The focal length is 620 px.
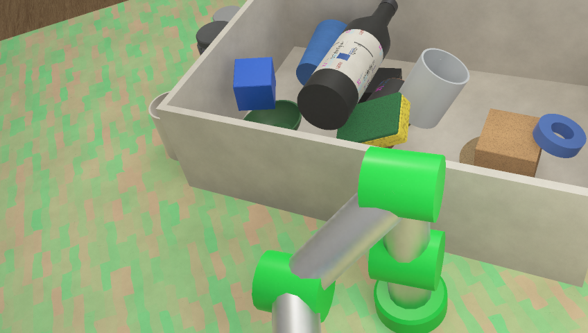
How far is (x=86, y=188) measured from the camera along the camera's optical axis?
42.06 inches

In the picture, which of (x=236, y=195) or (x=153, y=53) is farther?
(x=153, y=53)

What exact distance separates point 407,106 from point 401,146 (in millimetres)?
155

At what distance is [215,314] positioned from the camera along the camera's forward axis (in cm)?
85.0

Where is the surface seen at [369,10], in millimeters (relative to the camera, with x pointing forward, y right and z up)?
(1103, 134, 277)

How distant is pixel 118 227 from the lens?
0.992 metres

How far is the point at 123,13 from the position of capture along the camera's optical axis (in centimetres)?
146.1

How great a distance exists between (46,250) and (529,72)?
84.3cm

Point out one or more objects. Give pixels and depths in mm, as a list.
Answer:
- mug (432, 88): 860 mm
- box (508, 143): 862 mm
- cube (254, 84): 960 mm
- bottle (347, 69): 857 mm

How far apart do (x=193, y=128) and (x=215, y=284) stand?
22.6cm

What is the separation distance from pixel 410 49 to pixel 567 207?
1.675ft

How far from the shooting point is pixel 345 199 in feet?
2.844

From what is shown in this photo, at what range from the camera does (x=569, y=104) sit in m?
1.004

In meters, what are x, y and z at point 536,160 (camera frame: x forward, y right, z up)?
(0.835, 0.325, 0.008)

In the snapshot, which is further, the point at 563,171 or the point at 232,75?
the point at 232,75

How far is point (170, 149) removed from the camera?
1.060 metres

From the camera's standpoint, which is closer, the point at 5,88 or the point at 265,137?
the point at 265,137

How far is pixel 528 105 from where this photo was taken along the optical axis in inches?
40.06
